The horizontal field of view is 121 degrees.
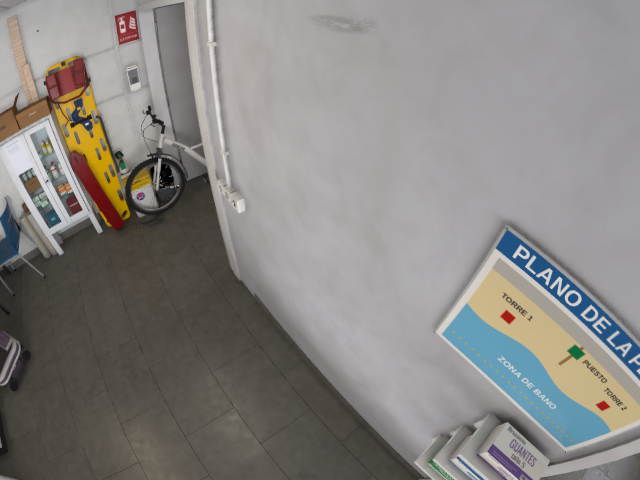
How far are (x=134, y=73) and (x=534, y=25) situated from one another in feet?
10.12

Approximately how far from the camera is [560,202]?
377 mm

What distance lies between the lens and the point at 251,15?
2.502ft

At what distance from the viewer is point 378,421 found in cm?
148.8

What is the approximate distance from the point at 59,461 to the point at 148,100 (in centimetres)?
334.4

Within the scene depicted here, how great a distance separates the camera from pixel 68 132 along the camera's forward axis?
2.10 meters

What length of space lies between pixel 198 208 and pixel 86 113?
5.185 feet

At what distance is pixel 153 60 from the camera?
2253 millimetres

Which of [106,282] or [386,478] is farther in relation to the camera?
[106,282]

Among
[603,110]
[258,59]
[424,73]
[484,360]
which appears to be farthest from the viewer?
[258,59]

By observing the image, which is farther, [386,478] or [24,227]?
[24,227]

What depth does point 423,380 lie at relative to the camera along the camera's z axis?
3.065 feet

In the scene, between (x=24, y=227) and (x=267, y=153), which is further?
(x=24, y=227)

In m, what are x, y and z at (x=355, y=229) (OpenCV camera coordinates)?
(0.103, -0.030, 0.873)

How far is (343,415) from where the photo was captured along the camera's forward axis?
1761 millimetres

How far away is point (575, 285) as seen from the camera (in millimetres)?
392

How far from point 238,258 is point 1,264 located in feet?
8.53

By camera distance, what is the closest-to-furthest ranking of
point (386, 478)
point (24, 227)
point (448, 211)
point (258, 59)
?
point (448, 211) < point (258, 59) < point (386, 478) < point (24, 227)

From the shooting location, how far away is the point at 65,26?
58.00 inches

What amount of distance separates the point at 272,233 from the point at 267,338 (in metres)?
1.06

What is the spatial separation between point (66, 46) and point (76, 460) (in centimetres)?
334.6

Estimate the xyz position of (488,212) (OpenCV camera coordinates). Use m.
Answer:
(0.315, -0.051, 0.504)

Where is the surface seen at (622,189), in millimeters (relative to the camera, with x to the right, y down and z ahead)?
(440, -74, 277)
